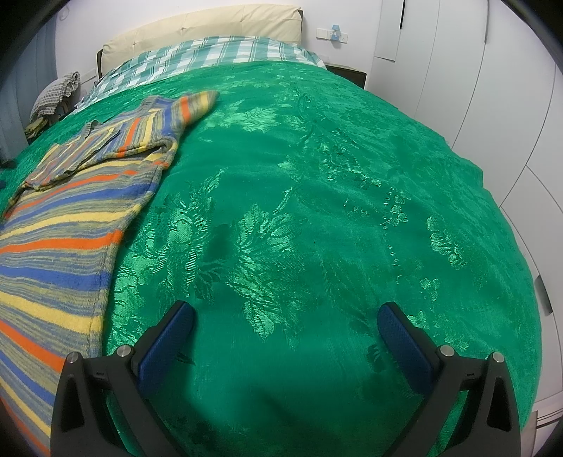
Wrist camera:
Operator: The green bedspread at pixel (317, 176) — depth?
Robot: 154 mm
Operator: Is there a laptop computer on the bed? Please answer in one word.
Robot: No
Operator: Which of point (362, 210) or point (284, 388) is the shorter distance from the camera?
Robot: point (284, 388)
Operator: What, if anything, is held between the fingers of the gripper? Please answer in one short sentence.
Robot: The gripper is holding nothing between its fingers.
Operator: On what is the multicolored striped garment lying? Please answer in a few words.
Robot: On the green bedspread
